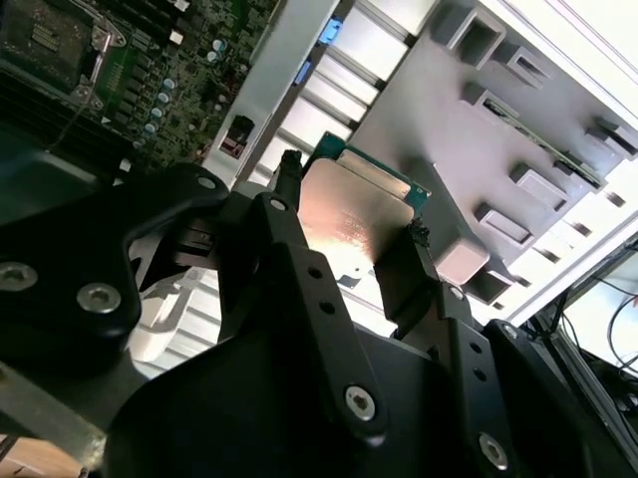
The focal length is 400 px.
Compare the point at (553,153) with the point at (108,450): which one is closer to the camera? the point at (108,450)
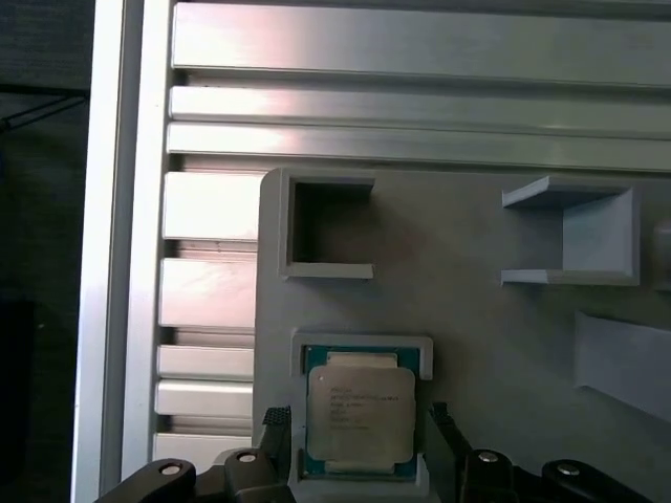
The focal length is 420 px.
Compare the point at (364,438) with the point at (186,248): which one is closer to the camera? the point at (364,438)
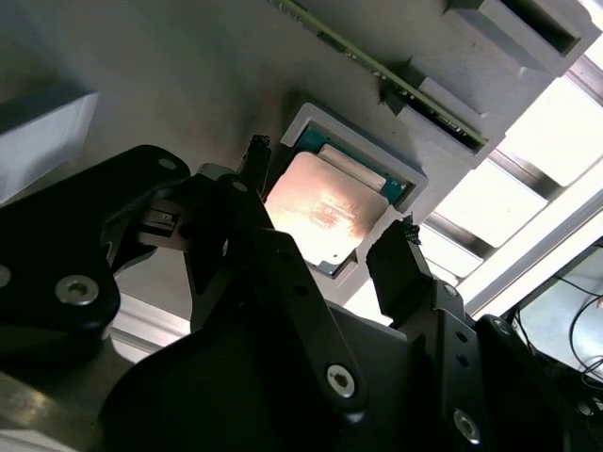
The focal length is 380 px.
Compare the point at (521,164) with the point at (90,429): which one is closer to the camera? the point at (90,429)
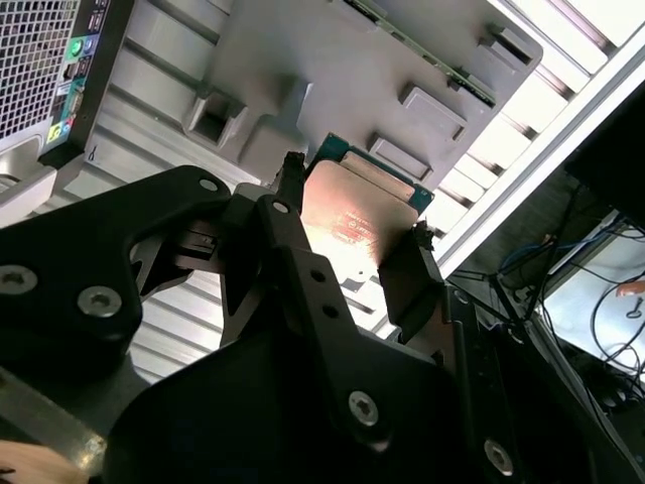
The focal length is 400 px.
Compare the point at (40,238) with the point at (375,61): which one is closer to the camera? the point at (40,238)
